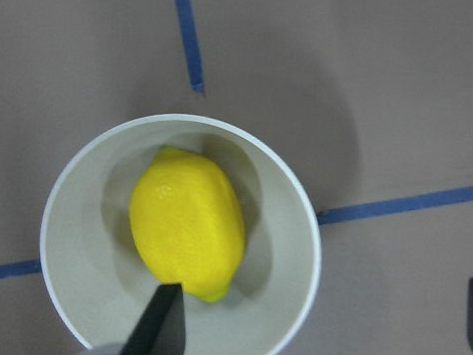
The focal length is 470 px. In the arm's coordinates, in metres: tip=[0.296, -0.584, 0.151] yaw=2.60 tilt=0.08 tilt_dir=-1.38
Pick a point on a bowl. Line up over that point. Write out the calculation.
Bowl: pixel (99, 283)
Spot straight below the gripper: (320, 226)
Error right in the image ≈ -0.133 m
Error up in the image ≈ -0.041 m
Image right, in the arm's axes = (cos(yaw), sin(yaw)) = (cos(2.60), sin(2.60)) = (-0.857, 0.516)
Image up, in the arm's axes = (-sin(yaw), cos(yaw)) = (-0.516, -0.857)
Move = error right × image right + error up × image up = -0.133 × (-0.857, 0.516) + (-0.041) × (-0.516, -0.857) = (0.135, -0.033) m
Target = tip + move = (0.296, -0.584) + (0.135, -0.033) = (0.431, -0.617) m
Distance to move = √(0.135² + (-0.033)²) = 0.139 m
Lined up before moving (within 0.02 m)? 0.139 ≥ 0.02, so no
